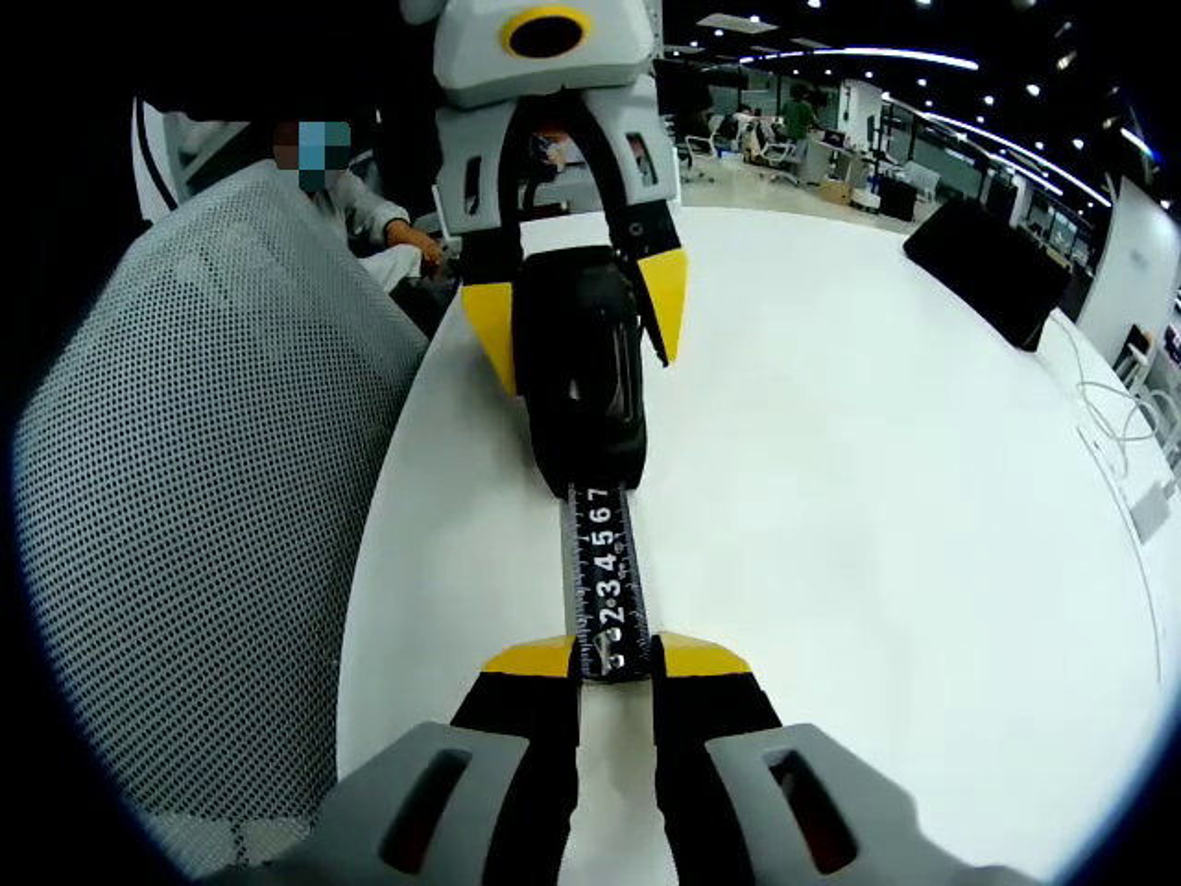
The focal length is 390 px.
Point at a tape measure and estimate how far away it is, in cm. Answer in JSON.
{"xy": [609, 591], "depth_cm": 12.7}
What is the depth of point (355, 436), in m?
0.20
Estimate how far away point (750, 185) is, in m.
3.15
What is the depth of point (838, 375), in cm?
21.0
